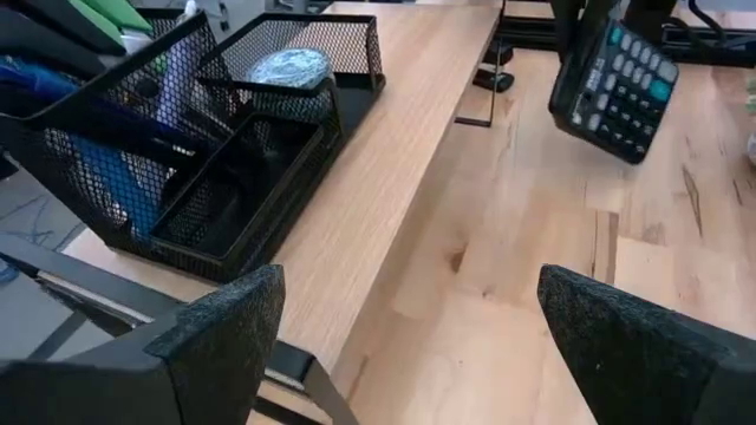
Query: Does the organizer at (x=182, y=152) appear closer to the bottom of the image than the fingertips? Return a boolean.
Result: False
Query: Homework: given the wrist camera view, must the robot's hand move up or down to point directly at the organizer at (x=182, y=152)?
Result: Up
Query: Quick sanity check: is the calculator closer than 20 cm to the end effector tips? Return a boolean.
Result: False
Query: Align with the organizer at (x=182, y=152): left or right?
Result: Left
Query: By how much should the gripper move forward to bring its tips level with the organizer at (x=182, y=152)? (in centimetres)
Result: 12 cm
